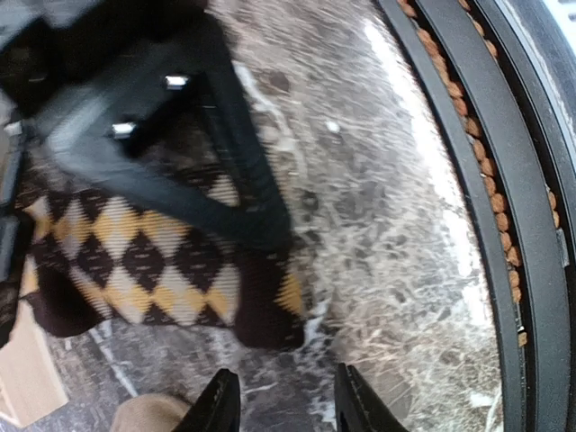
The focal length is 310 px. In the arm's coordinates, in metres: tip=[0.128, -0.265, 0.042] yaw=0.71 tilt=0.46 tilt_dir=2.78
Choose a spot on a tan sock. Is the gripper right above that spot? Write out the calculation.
Tan sock: at (148, 413)
Where the gripper would land: (303, 346)
Offset right in the picture ≈ -0.078 m
Offset up in the picture ≈ -0.046 m
Picture right, in the arm's axes = (cos(yaw), sin(yaw)) = (cos(0.71), sin(0.71)) = (0.758, 0.652)
Picture up, in the arm's axes = (-sin(yaw), cos(yaw)) = (-0.652, 0.758)
Move = offset right × picture right + offset up × picture up = -0.078 × (0.758, 0.652) + (-0.046) × (-0.652, 0.758) = (-0.029, -0.086) m
Target = tip + move = (0.128, -0.265) + (-0.029, -0.086) = (0.099, -0.351) m
Length of the move = √((-0.029)² + (-0.086)²) = 0.091 m
Lined up (within 0.02 m)? 0.091 ≥ 0.02, so no
